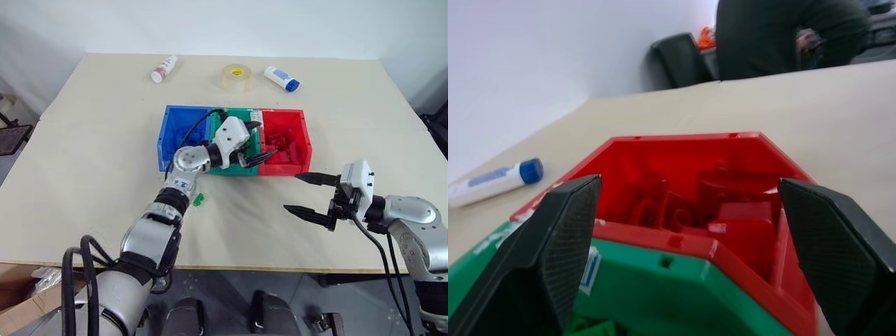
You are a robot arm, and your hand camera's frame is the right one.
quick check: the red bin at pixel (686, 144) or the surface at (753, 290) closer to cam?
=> The surface at (753, 290) is nearer.
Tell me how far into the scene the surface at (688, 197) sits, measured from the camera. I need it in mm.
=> Estimated at 254 millimetres.
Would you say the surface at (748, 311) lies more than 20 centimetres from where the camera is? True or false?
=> false
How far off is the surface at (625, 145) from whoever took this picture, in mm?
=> Estimated at 260 millimetres.
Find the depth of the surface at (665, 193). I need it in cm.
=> Approximately 24.1 centimetres.
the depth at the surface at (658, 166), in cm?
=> 26.1 centimetres, roughly.
